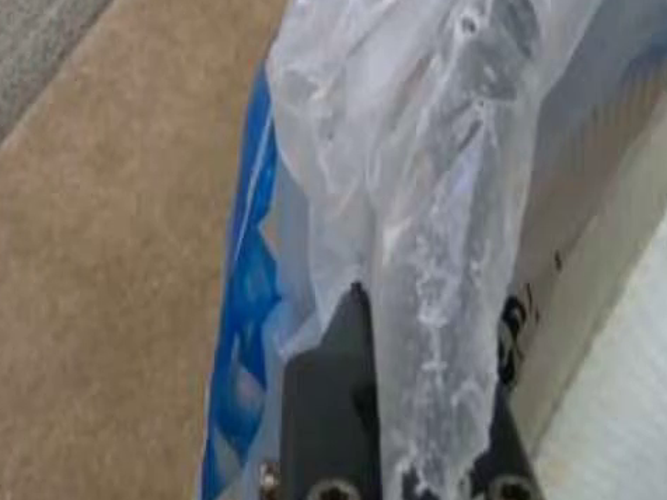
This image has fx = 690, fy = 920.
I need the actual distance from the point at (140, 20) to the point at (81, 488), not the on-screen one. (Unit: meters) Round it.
0.31 meters
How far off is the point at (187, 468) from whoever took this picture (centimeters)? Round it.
41 centimeters
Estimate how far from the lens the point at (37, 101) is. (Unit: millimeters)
528 millimeters
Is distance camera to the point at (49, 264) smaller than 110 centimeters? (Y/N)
Y
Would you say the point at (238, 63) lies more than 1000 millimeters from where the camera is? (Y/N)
N
